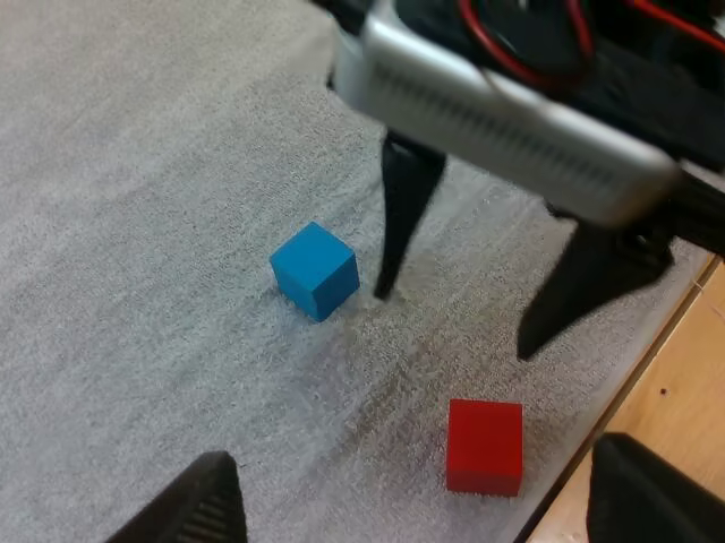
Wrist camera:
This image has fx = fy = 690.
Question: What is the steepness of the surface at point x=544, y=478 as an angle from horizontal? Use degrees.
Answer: 0 deg

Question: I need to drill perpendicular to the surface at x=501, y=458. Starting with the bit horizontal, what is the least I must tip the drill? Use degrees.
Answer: 73 deg

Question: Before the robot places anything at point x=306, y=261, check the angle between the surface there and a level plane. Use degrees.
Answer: 1 deg

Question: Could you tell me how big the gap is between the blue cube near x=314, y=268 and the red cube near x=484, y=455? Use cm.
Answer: 11.3 centimetres

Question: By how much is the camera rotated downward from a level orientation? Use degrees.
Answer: 56 deg

